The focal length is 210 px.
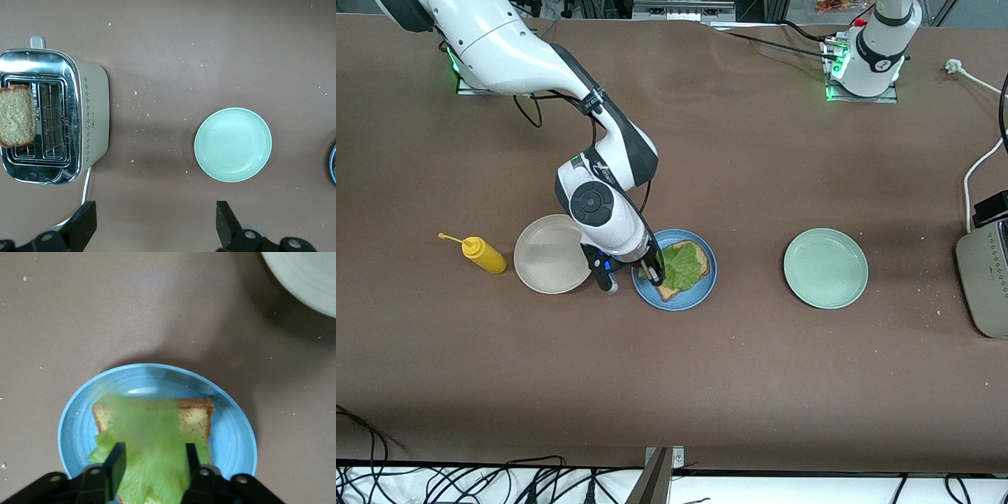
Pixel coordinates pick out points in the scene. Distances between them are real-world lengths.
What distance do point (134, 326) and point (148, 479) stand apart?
5.48 inches

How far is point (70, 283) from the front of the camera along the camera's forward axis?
19.2 centimetres

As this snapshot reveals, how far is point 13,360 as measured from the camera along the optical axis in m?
0.23

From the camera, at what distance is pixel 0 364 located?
0.750ft

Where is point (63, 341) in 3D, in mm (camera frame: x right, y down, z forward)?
(-105, -37, 211)

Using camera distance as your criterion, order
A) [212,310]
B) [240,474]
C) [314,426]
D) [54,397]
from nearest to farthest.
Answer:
1. [240,474]
2. [212,310]
3. [314,426]
4. [54,397]

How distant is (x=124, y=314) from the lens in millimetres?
195

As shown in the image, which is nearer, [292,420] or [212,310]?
[212,310]

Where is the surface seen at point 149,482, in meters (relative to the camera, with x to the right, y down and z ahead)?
(-0.017, 0.092, 0.183)

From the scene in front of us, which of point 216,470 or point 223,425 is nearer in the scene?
point 216,470

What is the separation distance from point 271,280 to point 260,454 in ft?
0.56

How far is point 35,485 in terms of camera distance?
0.339 ft

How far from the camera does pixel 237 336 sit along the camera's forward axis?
18.8cm

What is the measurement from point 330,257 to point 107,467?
0.21 metres

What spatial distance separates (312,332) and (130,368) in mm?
163

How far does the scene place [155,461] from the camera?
0.602ft

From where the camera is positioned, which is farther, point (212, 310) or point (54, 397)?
point (54, 397)

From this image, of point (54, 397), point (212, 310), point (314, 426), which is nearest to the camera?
point (212, 310)

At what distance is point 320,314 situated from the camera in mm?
173

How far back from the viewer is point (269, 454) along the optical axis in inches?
8.73

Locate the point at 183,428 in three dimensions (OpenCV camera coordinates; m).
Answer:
(0.014, 0.046, 0.189)

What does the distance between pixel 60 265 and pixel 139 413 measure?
15.2 centimetres

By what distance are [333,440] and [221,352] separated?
0.15 meters
